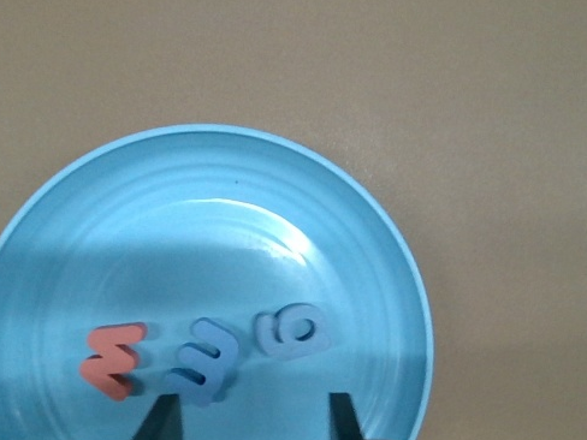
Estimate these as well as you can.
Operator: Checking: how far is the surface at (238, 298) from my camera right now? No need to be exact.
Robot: 214mm
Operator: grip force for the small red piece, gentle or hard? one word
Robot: Gentle
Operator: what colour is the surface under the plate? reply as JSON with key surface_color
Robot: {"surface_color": "brown"}
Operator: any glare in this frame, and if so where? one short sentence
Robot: Yes, there's a bright reflection on the plate above the small pieces.
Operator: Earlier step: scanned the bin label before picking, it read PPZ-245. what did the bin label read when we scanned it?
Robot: It read PPZ-245
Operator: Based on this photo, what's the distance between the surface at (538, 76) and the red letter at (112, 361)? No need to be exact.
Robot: 247mm
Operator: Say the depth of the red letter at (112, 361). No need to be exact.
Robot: 203mm
